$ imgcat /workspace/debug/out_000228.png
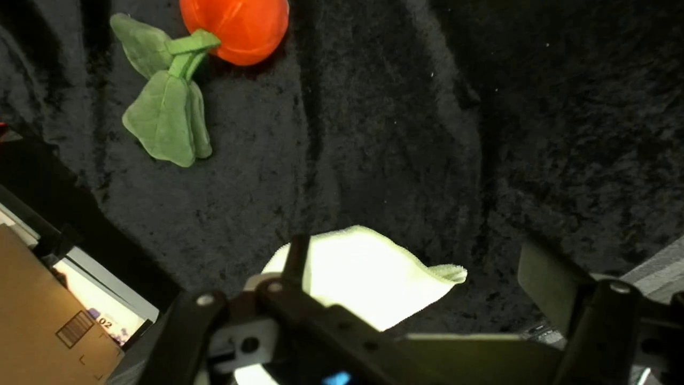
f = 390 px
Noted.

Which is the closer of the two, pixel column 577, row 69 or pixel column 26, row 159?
pixel column 577, row 69
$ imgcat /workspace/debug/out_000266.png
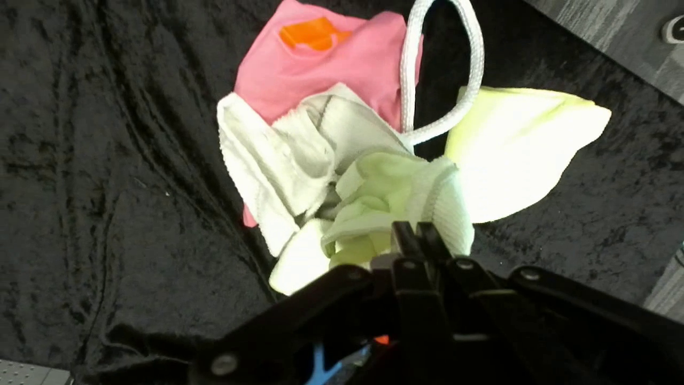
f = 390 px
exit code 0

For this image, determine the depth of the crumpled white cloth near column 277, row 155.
14.5 in
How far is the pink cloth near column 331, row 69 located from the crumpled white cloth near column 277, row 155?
3.7 in
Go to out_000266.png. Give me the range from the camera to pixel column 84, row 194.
15.9 in
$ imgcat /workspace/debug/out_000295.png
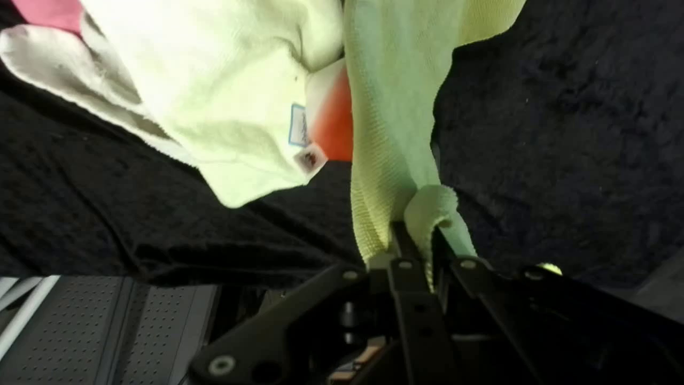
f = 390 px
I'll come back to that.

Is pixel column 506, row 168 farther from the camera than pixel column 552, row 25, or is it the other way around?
pixel column 506, row 168
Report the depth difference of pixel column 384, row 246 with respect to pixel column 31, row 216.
-12.9 in
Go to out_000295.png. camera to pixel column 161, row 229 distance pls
19.9 in
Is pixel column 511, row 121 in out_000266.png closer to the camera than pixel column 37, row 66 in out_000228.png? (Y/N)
N
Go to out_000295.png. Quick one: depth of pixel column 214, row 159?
13.3 in
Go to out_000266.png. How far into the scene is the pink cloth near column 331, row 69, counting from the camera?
13.6 in
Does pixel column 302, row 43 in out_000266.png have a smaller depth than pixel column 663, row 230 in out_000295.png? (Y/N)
Y
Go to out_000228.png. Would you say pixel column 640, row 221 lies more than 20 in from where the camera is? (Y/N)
N
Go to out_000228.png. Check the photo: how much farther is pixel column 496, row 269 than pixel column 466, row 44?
2.3 in
